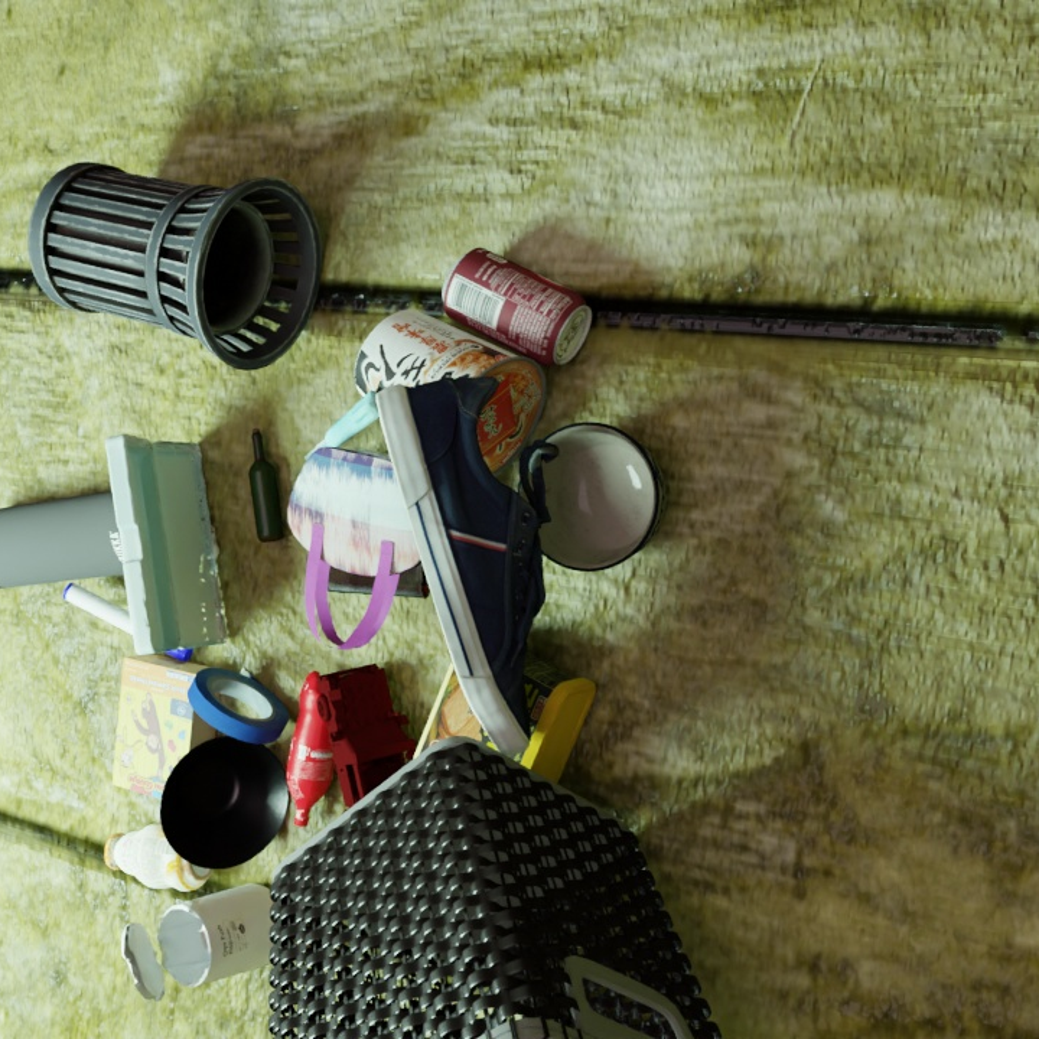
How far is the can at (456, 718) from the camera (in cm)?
108.6
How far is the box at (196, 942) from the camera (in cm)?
119.4
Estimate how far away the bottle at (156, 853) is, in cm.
127.3
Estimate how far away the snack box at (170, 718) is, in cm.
127.8
